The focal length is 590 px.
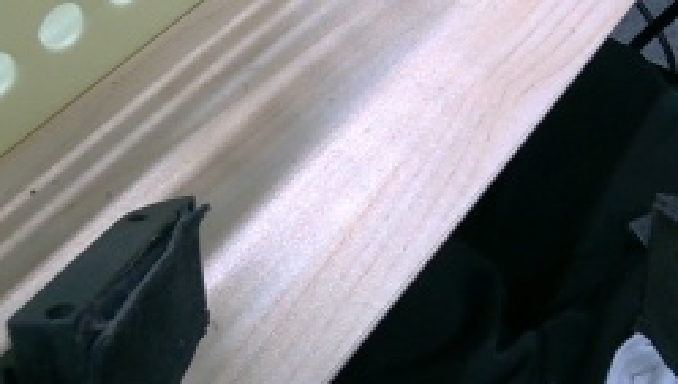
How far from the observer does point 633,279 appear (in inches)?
8.99

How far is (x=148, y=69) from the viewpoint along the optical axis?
0.134 metres

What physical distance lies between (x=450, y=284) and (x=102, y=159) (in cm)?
14.6

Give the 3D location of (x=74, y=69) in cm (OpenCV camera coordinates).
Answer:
(-5.3, -2.5, 12.2)

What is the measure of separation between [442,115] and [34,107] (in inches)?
3.38

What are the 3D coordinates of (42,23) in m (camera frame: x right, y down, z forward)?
(-0.052, -0.030, 0.107)

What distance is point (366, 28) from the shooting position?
146 millimetres

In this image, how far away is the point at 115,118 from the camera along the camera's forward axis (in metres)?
0.128

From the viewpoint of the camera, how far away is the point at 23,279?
0.369 ft

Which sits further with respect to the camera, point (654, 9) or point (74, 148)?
point (654, 9)

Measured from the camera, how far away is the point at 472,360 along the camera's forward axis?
0.199 m

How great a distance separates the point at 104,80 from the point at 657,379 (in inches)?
7.77

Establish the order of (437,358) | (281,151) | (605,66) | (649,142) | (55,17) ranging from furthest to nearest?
1. (605,66)
2. (649,142)
3. (437,358)
4. (281,151)
5. (55,17)

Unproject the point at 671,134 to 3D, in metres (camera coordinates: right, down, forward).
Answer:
(0.157, -0.027, 0.267)

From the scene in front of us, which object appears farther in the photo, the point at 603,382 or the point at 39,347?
the point at 603,382

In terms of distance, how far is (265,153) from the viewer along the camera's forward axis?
0.421 feet

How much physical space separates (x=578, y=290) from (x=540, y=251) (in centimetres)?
2.5

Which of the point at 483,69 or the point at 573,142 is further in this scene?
the point at 573,142

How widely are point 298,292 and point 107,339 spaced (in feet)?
0.182

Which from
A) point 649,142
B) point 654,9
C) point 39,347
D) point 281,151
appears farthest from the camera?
point 654,9

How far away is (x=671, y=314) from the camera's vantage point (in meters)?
0.087

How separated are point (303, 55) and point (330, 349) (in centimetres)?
6.8

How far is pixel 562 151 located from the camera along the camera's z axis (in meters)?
0.275
